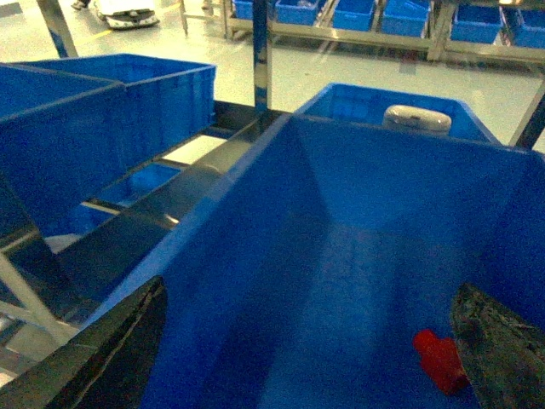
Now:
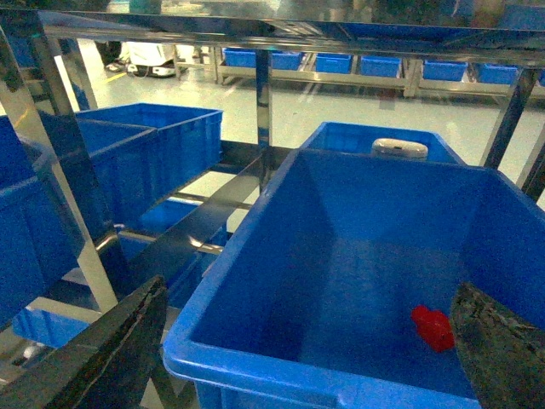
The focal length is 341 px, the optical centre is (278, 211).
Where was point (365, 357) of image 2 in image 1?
[349, 394]
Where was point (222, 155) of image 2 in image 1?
[215, 117]
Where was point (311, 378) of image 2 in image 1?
out of view
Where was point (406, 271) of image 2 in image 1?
[413, 273]
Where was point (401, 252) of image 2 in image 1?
[408, 248]
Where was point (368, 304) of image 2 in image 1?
[360, 317]
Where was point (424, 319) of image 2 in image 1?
[430, 349]
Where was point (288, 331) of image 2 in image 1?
[254, 349]
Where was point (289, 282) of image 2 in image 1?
[265, 281]
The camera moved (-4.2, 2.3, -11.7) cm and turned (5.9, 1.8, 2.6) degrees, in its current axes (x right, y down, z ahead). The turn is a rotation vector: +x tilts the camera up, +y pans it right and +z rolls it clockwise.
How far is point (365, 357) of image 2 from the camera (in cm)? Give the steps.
Match in image 1: (349, 394)
Lens distortion: small
With the camera's turn undone = (349, 394) rotated by (-5.9, -1.8, -2.6) degrees = (352, 437)
Parallax in y = 437 - 357 = 80 px
Pixels from centre = 437 - 211 = 226 px
Depth = (focal length * move down - pixels from centre * move ahead) / parallax = (341 * 2.3 - 226 * (-11.7)) / 80 = (784.3 - (-2644.2)) / 80 = 3428.5 / 80 = 42.9 cm
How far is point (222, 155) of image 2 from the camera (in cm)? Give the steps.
Match in image 1: (215, 117)
Lens distortion: small
With the camera's turn undone = (215, 117) rotated by (-5.9, -1.8, -2.6) degrees = (202, 157)
Parallax in x = 202 - 222 = -20 px
Pixels from centre = 202 - 278 = -76 px
Depth = (focal length * move right - pixels from centre * move ahead) / parallax = (341 * (-4.2) - (-76) * (-11.7)) / (-20) = (-1432.2 - 889.2) / (-20) = -2321.4 / (-20) = 116.1 cm
